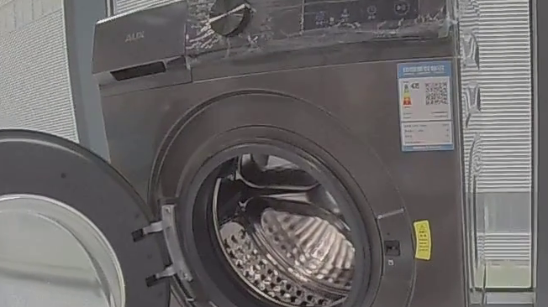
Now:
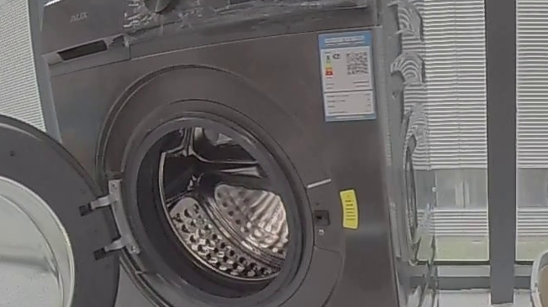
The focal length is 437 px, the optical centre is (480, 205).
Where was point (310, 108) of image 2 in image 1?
[385, 137]
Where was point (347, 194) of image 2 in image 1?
[421, 224]
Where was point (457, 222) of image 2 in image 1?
[491, 246]
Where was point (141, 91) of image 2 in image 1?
[201, 114]
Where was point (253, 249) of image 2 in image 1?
[299, 276]
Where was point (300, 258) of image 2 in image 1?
[367, 289]
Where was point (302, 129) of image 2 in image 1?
[375, 158]
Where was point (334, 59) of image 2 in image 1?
[413, 89]
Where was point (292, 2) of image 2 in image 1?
[370, 30]
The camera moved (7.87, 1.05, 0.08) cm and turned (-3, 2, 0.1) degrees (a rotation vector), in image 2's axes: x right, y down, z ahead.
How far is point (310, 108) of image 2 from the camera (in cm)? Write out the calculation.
Match in image 1: (385, 137)
Lens distortion: too large to triangulate
Depth ≈ 52.9 cm
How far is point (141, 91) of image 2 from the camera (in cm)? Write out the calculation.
Match in image 1: (201, 114)
Lens distortion: too large to triangulate
Depth ≈ 52.7 cm
